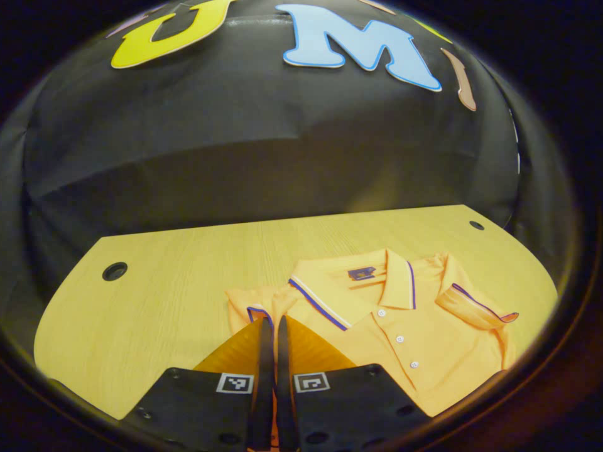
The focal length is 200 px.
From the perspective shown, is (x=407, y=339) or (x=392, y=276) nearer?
(x=407, y=339)

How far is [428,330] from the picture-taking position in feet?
0.55

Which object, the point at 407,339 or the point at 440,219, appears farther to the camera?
the point at 440,219

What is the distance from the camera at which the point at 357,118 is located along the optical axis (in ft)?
1.13

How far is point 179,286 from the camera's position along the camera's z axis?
230 mm

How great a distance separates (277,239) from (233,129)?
9.51 inches

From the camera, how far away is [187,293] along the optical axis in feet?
0.73

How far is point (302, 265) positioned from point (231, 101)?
34.2 centimetres

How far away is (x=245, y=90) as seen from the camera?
10.97 inches

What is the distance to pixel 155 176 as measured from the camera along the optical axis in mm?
312

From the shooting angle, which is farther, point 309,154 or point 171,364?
point 309,154

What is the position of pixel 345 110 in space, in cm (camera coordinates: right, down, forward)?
(9.7, -26.0, 33.5)

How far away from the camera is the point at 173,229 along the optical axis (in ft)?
1.24

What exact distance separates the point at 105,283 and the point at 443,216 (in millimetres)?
768

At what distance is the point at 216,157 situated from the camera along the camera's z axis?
0.33m

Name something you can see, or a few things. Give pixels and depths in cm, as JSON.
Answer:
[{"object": "orange polo shirt", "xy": [411, 339], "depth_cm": 16.0}, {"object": "striped collar", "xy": [339, 290], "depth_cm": 22.3}, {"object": "wooden table", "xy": [154, 314], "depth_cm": 17.7}]

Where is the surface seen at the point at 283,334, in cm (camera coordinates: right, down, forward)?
(-0.9, 7.9, 11.1)

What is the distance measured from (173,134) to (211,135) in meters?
0.08
